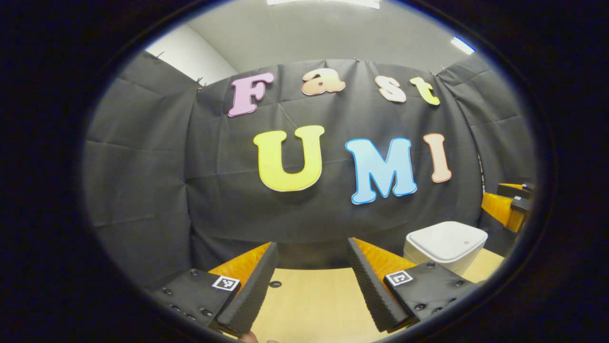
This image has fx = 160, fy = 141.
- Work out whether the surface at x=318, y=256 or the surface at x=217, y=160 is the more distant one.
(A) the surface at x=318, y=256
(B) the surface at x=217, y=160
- B
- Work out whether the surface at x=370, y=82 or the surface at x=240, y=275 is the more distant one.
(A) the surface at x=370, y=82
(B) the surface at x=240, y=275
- A
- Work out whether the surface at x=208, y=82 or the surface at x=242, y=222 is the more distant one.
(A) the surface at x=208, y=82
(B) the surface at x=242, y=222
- A
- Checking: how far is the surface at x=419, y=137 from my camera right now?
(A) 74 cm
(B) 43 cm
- A
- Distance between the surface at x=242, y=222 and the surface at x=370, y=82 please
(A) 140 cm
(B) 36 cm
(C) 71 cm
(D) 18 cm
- A
